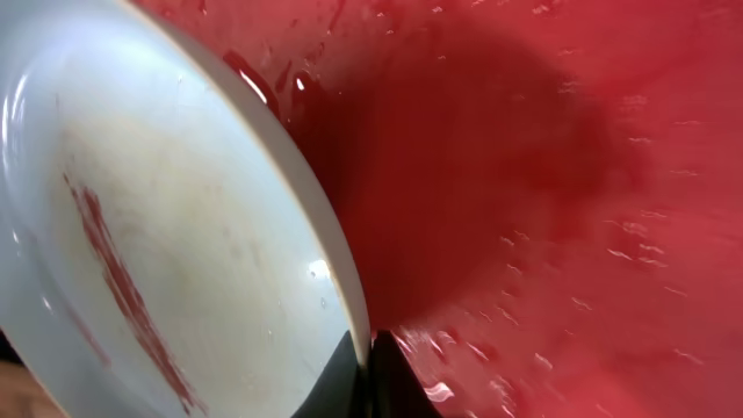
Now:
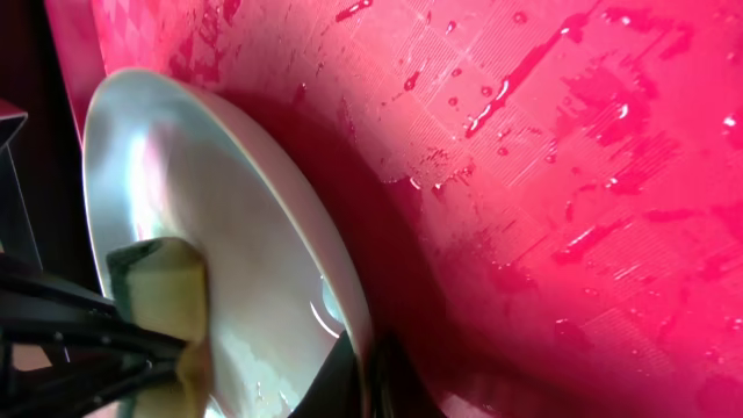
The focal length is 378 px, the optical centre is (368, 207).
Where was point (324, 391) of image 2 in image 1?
on the gripper
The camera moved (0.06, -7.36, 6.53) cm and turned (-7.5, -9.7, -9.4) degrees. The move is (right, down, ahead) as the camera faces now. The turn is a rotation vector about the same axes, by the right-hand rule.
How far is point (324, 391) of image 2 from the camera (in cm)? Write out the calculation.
Same point in image 1: it moves with the camera, so can't triangulate
Estimated depth ≈ 6.2 cm
